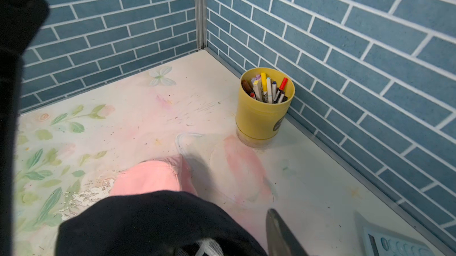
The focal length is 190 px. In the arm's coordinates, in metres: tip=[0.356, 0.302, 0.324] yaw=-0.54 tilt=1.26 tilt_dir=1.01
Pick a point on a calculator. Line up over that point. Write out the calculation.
Calculator: pixel (394, 255)
Spot straight below the gripper: below the picture
Offset right in the picture ≈ 0.330 m
Offset up in the picture ≈ 0.041 m
Picture right, in the arm's axes = (cos(yaw), sin(yaw)) = (cos(-0.54), sin(-0.54)) = (0.858, -0.514)
Picture up, in the arm's axes = (-sin(yaw), cos(yaw)) = (0.514, 0.858)
Move = offset right * picture right + offset up * picture up = 0.330 * (0.858, -0.514) + 0.041 * (0.514, 0.858) = (0.304, -0.134) m
Goal = tip + move = (0.356, 0.302) + (0.304, -0.134) = (0.660, 0.168) m
Length of the move = sqrt(0.304^2 + (-0.134)^2) = 0.332 m
Lined up already (within 0.02 m)? 0.332 >= 0.02, so no
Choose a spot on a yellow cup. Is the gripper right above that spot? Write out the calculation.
Yellow cup: pixel (258, 119)
Spot straight below the gripper: below the picture
Offset right in the picture ≈ 0.100 m
Offset up in the picture ≈ 0.244 m
Picture right, in the arm's axes = (cos(yaw), sin(yaw)) = (cos(-0.54), sin(-0.54)) = (0.858, -0.514)
Picture up, in the arm's axes = (-sin(yaw), cos(yaw)) = (0.514, 0.858)
Move = offset right * picture right + offset up * picture up = 0.100 * (0.858, -0.514) + 0.244 * (0.514, 0.858) = (0.211, 0.158) m
Goal = tip + move = (0.356, 0.302) + (0.211, 0.158) = (0.567, 0.460) m
Length of the move = sqrt(0.211^2 + 0.158^2) = 0.264 m
Lined up (within 0.02 m)? 0.264 >= 0.02, so no
